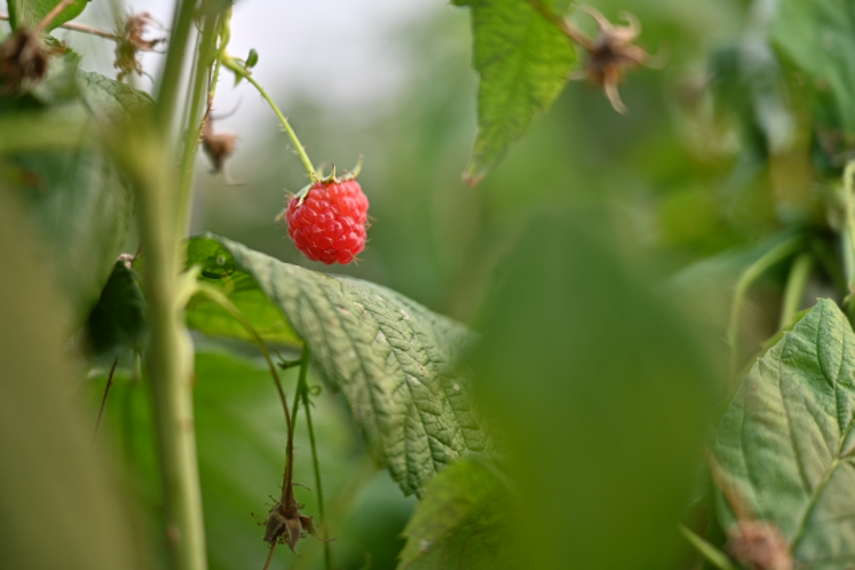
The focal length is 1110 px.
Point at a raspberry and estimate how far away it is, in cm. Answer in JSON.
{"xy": [329, 222], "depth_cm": 25.2}
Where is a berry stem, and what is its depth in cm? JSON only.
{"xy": [275, 110], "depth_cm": 23.5}
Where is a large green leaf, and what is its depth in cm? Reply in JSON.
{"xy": [370, 357], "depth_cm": 20.6}
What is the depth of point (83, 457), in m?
0.158
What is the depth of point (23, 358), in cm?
15.8
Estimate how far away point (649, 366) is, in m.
0.155
